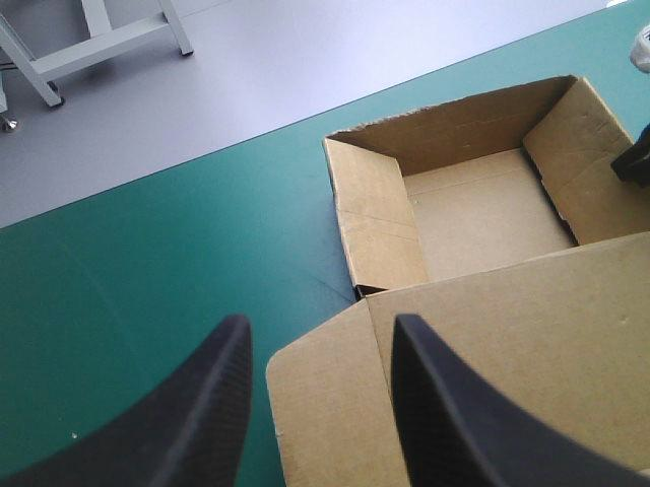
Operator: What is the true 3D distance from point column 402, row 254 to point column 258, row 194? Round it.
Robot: 0.2 m
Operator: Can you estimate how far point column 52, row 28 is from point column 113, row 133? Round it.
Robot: 0.8 m
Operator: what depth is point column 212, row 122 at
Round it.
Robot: 1.8 m
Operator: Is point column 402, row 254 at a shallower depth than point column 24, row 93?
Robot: yep
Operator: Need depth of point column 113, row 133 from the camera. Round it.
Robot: 1.8 m
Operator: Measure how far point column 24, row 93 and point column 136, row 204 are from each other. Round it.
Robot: 1.7 m
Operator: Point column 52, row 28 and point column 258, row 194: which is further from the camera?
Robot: point column 52, row 28
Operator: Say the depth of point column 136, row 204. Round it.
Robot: 0.7 m
